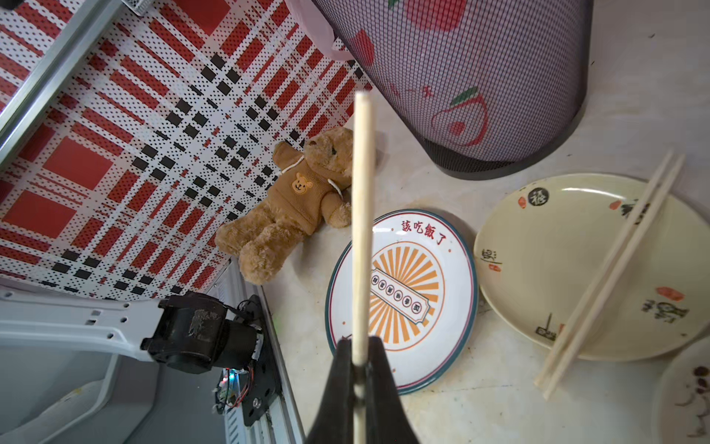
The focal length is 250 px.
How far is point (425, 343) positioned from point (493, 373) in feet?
0.207

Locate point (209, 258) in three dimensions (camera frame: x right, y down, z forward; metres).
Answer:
(-0.389, 0.098, 0.652)

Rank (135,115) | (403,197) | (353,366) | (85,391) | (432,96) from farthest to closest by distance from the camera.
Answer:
(85,391)
(135,115)
(403,197)
(432,96)
(353,366)

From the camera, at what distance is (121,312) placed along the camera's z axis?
1.052 feet

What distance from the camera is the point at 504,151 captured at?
28.0cm

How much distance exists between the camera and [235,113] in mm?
555

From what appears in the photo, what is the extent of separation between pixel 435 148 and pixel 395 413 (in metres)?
0.303

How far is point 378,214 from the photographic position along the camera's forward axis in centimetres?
40.0

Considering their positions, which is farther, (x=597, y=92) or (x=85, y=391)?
(x=85, y=391)

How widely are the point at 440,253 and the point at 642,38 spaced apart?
12.45 inches

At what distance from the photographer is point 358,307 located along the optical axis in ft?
0.269

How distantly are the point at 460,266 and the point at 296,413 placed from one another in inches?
10.74

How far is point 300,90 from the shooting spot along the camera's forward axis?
60.3 centimetres

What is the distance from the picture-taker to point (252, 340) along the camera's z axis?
405 mm

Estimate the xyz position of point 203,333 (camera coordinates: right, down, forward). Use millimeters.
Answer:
(-210, 146, 339)

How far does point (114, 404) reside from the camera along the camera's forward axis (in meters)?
0.488

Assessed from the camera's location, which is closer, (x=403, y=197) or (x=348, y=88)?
(x=403, y=197)

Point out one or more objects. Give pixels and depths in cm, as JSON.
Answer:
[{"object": "striped plate", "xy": [453, 308], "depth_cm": 25.2}, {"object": "cream plate", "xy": [537, 269], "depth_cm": 23.3}]
